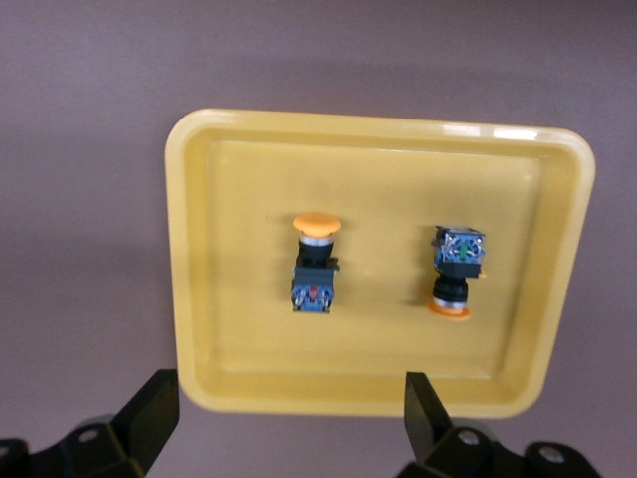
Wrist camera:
Q1. How close are the fingertips to the yellow button @ (315, 224), distance-wise?
(a) 16.5 cm
(b) 8.1 cm
A1. a

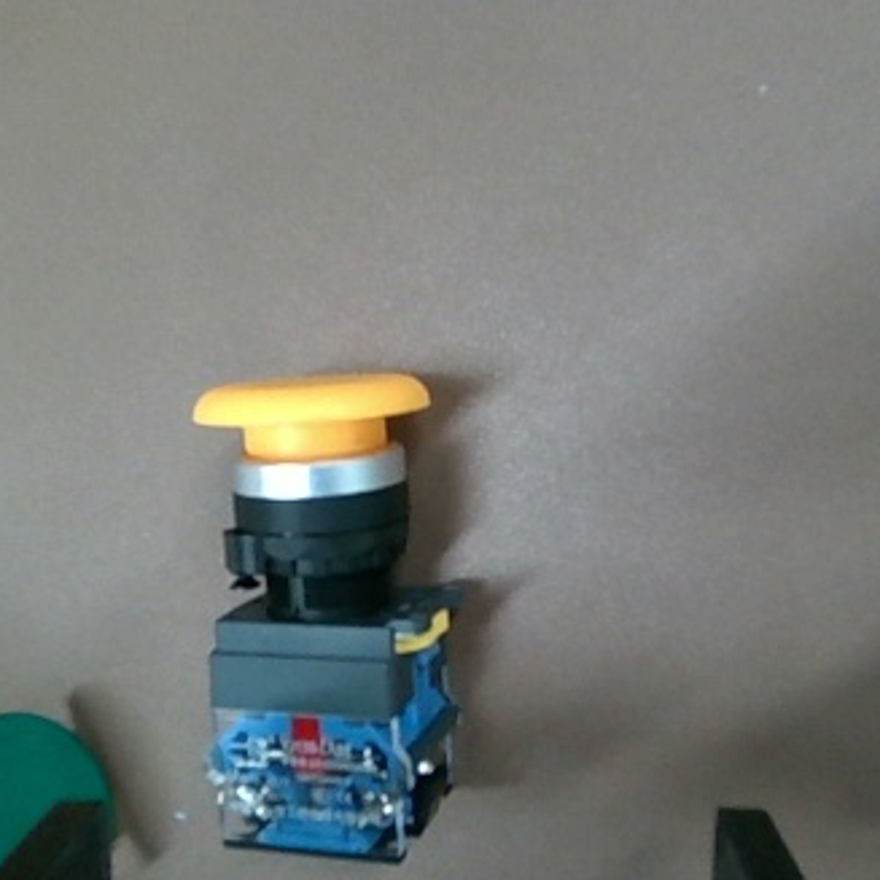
Q2. How close are the fingertips to the yellow-capped button @ (300, 421), distance-wise?
(a) 6.7 cm
(b) 9.8 cm
A2. a

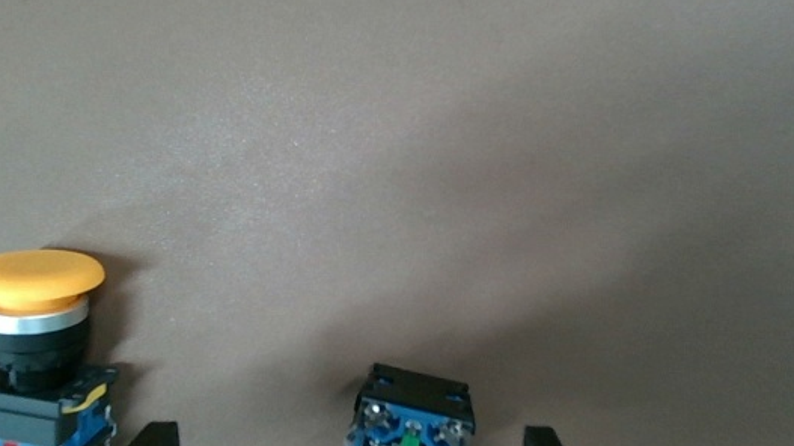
Q3. How close are the fingertips to the yellow-capped button @ (21, 282), distance-wise?
(a) 10.6 cm
(b) 15.3 cm
A3. a

